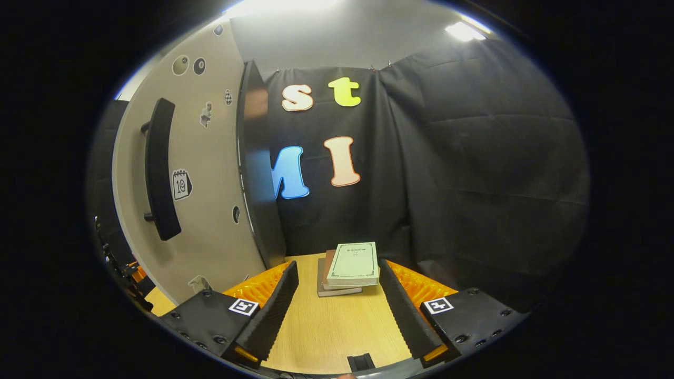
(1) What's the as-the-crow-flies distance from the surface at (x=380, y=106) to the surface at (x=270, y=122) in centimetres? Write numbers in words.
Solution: Sixty-six centimetres.
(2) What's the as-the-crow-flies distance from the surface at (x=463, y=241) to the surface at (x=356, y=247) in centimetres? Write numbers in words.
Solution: Forty-eight centimetres.
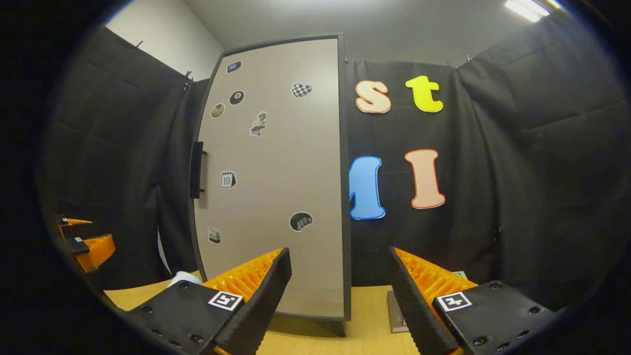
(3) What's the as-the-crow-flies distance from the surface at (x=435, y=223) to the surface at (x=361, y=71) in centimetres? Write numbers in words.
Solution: One hundred two centimetres.
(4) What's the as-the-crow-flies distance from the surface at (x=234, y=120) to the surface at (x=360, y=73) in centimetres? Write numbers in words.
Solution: Eighty-seven centimetres.
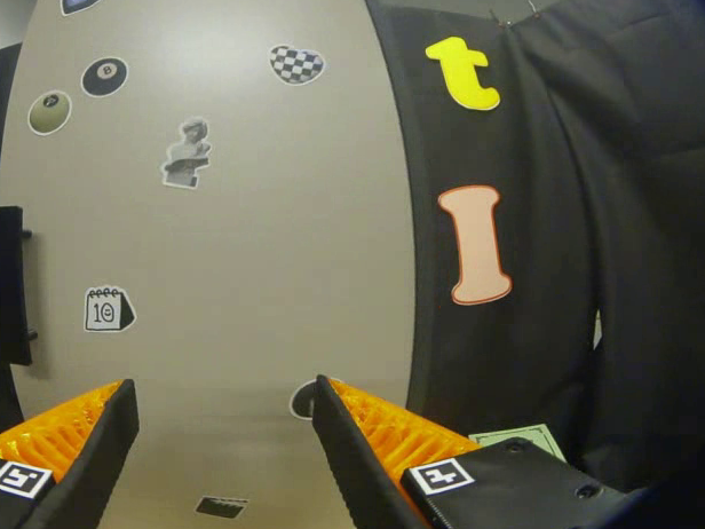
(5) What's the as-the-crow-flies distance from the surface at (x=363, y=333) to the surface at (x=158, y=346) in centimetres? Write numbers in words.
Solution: Sixteen centimetres.
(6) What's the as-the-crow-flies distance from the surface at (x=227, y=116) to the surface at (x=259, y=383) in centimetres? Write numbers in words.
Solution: Twenty-five centimetres.
